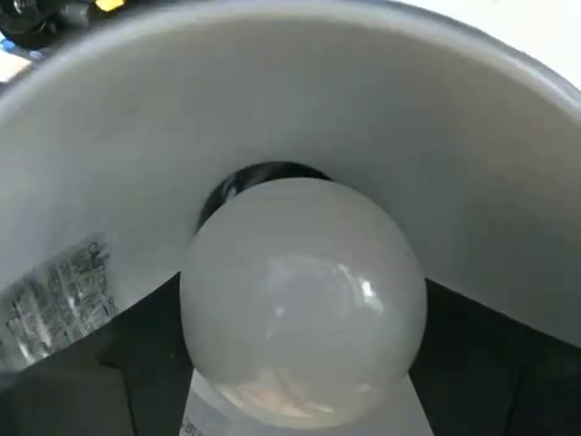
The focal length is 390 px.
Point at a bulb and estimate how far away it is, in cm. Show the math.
Position in the image: (304, 286)
Edge pixels: (213, 214), (387, 388)
Size in pixels = √((387 − 213)² + (388 − 214)²) = 246 px
Actual size ≈ 5.0 cm
Depth = focal length × actual size ÷ size in pixels = 390 × 5.0 ÷ 246 = 7.9 cm
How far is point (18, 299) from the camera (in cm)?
10.1
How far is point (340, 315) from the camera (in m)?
0.074
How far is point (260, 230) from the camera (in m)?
0.077
